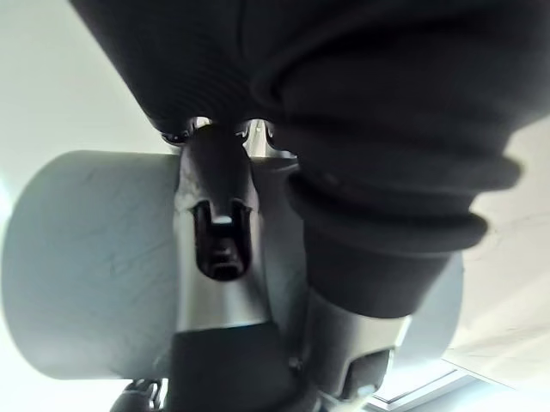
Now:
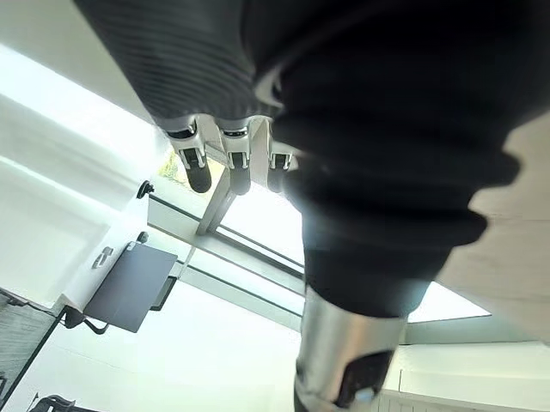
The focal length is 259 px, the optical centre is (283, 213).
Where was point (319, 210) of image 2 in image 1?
moved
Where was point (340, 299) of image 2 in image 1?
on the gripper
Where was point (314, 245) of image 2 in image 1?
on the gripper
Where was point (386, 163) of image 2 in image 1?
on the gripper
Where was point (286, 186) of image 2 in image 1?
moved
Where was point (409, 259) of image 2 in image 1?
on the gripper
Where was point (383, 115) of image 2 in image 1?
on the gripper
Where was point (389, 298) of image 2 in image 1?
on the gripper
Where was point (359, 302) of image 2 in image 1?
on the gripper
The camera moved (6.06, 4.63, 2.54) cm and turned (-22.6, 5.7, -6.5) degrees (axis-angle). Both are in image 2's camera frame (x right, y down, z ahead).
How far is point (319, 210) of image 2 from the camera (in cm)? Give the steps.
Match in image 1: it moved, so can't triangulate
Depth by eye ~ 5.4 cm
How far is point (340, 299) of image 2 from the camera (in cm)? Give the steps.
Match in image 1: it moves with the camera, so can't triangulate
Depth by eye ~ 5.9 cm
